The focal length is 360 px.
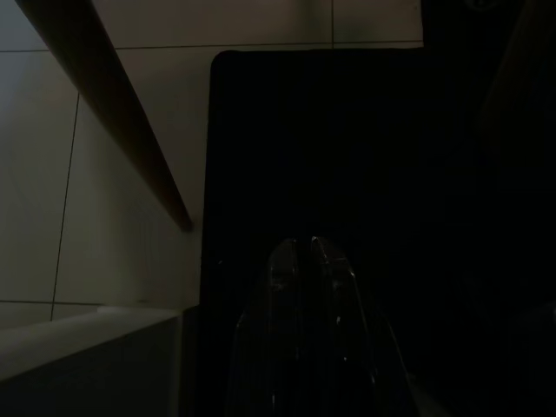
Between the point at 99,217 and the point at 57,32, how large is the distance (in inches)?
22.91

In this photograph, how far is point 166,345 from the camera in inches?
22.47

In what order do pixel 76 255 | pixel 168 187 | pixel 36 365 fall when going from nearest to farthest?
pixel 36 365
pixel 168 187
pixel 76 255

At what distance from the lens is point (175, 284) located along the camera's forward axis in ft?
2.40

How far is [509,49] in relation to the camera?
1.728ft

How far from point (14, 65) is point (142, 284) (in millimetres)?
617

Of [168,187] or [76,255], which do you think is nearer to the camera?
[168,187]

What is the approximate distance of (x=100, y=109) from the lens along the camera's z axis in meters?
0.34

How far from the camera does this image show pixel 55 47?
0.908 ft

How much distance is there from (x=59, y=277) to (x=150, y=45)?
56.6 centimetres

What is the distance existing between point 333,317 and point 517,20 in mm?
578

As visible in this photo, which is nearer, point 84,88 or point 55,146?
point 84,88

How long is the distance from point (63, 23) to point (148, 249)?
55.5 centimetres

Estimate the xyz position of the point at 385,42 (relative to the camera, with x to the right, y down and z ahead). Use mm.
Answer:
(236, -361, 815)

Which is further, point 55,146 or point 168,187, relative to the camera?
point 55,146

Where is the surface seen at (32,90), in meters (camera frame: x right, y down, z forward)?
(-0.589, -0.259, 0.845)

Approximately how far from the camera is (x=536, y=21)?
0.45 metres

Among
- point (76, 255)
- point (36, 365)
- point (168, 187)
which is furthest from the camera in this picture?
point (76, 255)

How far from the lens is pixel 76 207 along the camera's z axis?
782 mm

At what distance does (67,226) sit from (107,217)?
0.298 ft

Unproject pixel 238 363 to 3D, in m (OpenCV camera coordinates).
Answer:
(-0.008, 0.030, 0.065)

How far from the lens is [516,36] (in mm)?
497

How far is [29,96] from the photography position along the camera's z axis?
2.756 feet
